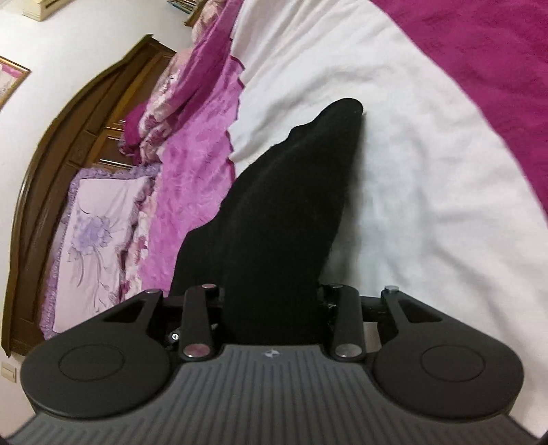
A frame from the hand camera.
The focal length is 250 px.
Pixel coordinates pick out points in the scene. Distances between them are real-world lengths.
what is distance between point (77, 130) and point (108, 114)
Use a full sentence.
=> From point (77, 130) to point (108, 114) it is 211 millimetres.
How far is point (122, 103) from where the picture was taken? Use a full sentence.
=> Point (122, 103) lies at roughly 1155 millimetres from the camera.
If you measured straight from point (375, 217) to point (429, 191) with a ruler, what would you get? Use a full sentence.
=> Taking depth into account, point (375, 217) and point (429, 191) are 44 millimetres apart.
